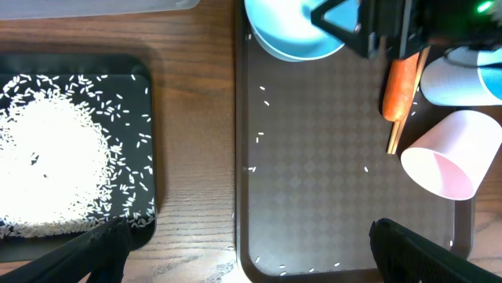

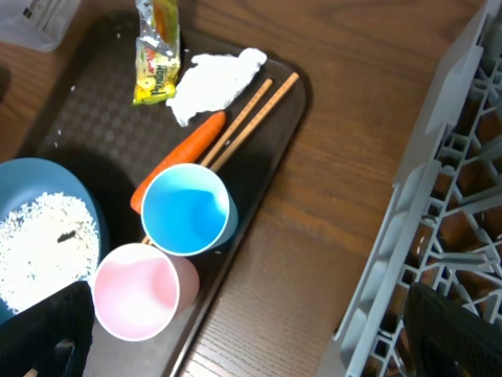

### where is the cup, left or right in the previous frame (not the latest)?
right

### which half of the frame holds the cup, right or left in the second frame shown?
left

